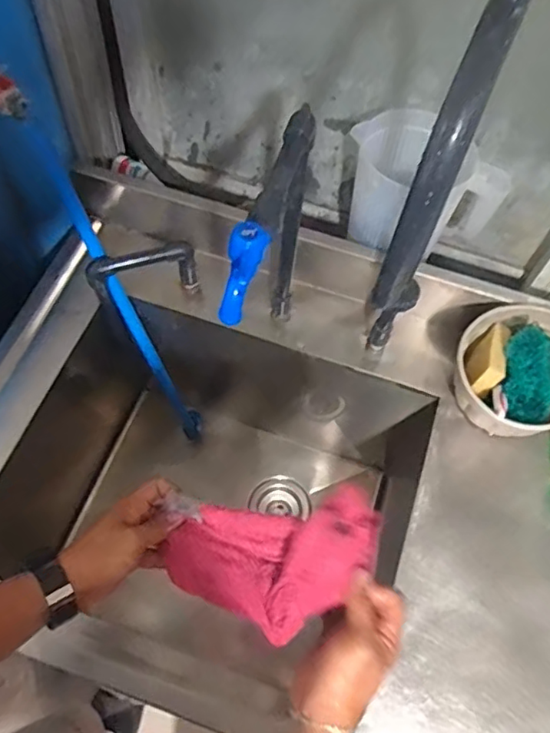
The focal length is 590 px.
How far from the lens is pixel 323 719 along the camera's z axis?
46.0cm

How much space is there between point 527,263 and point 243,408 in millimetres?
577

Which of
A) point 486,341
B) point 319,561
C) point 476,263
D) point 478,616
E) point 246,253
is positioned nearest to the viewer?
point 246,253

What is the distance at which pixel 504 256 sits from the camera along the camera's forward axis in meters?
0.886

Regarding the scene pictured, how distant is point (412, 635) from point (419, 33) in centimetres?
69.5

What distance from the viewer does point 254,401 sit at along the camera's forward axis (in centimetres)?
116.0

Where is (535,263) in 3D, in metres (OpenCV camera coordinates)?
(0.387, -0.152, 0.874)

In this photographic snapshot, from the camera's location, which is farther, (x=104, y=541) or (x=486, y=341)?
(x=486, y=341)

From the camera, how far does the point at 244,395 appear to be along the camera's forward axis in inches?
45.41

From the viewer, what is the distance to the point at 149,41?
79.2 centimetres

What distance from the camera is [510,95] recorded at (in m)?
0.686

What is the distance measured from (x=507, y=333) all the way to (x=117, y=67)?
66.6 centimetres

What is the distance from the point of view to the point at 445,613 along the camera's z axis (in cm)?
70.4

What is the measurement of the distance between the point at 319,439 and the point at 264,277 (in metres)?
0.416

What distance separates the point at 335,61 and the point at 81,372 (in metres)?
0.635

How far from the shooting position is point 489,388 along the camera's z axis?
74.8cm

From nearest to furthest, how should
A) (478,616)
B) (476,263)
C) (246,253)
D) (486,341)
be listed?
(246,253), (478,616), (486,341), (476,263)

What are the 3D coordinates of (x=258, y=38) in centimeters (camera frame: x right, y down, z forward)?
(-2.1, -41.5, 74.5)

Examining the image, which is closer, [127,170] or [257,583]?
[257,583]

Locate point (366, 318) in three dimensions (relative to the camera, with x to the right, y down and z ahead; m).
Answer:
(0.136, -0.072, 0.882)

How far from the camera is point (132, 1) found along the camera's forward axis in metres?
0.774

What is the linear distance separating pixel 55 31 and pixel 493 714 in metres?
1.005
